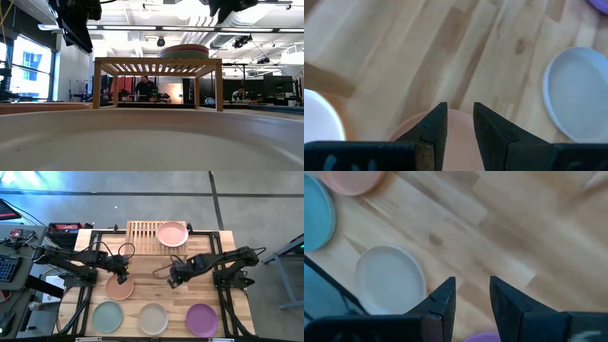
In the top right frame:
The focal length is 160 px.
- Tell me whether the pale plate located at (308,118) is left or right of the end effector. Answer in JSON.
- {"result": "left"}
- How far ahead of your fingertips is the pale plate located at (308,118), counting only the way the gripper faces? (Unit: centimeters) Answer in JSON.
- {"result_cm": 9.0}
